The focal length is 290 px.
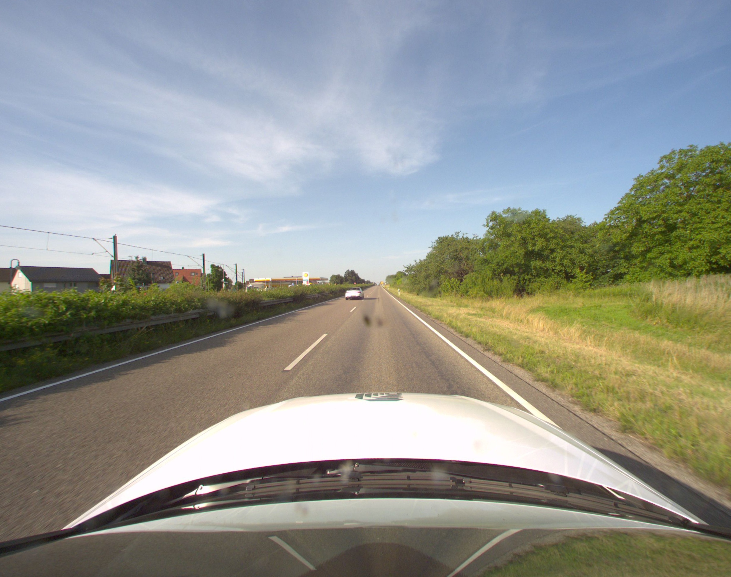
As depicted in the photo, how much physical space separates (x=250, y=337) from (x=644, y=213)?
31.2 m

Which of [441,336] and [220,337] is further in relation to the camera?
[220,337]

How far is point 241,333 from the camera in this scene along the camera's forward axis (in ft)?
32.5

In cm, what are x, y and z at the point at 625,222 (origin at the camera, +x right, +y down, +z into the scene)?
(2484, -624, 2636)

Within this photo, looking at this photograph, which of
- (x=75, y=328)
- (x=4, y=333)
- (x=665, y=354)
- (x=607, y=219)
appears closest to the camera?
(x=4, y=333)

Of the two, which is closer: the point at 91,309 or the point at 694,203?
the point at 91,309

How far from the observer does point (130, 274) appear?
49.8m

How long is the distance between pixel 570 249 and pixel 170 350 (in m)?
36.1

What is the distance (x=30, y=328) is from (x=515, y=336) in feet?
34.9

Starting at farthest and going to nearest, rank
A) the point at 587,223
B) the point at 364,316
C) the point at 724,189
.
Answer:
1. the point at 587,223
2. the point at 724,189
3. the point at 364,316

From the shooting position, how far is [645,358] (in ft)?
25.9

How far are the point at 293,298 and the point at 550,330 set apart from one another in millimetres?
16775

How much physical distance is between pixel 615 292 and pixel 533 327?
1648 centimetres

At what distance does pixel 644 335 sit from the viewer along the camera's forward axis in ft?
33.9

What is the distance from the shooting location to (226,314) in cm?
1226

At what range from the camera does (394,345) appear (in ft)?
23.9

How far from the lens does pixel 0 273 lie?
7736cm

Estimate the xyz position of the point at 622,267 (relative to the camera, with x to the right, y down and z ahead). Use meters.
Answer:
(26.15, -2.13, 28.12)

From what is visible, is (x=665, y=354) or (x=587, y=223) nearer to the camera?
(x=665, y=354)

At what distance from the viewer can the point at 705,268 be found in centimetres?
2064

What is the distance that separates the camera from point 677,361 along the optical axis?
728 cm

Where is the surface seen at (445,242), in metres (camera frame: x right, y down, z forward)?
(14.74, -8.28, 51.49)

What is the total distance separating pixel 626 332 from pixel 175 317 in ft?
53.2
